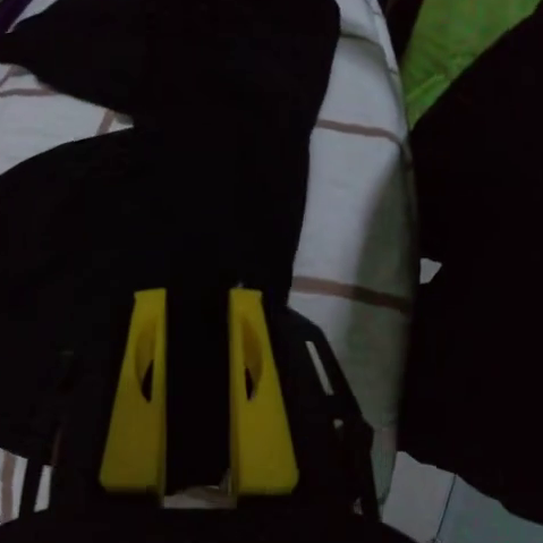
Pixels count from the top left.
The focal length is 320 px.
By my estimate, pixel (102, 253) is 231 millimeters from the camera.
By my estimate, pixel (47, 215) is 226 millimeters from the camera.
By my estimate, pixel (90, 110) is 291 millimeters from the camera.
By my estimate, pixel (81, 22) is 313 millimeters from the camera.
By my estimate, pixel (205, 62) is 315 millimeters from the camera.
By my estimate, pixel (17, 145) is 266 millimeters from the camera.
In camera coordinates, pixel (300, 103) has a depth of 326 millimeters.
A straight line from pixel (81, 22) to pixel (47, 215) would be 326 millimeters long.
